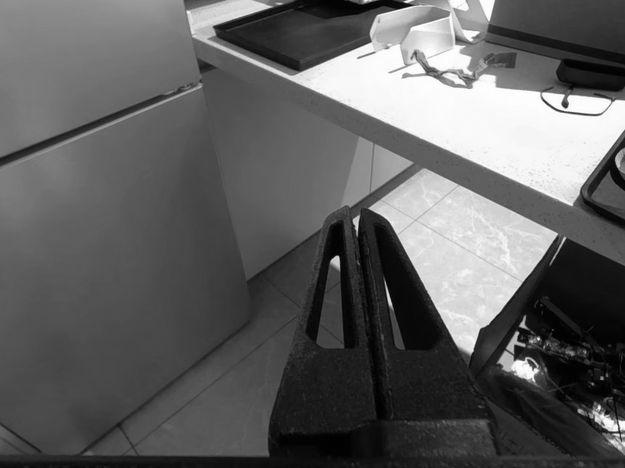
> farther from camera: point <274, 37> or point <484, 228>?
Point <484, 228> lies farther out.
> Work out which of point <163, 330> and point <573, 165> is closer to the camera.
The closer one is point <573, 165>.
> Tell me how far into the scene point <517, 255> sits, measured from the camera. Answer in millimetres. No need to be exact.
Maybe 1491 mm.
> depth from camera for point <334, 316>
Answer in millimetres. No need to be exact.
1311 mm from the camera.
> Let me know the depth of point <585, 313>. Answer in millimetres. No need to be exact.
Estimated at 1185 mm.
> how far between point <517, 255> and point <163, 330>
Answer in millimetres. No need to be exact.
About 1209 mm.
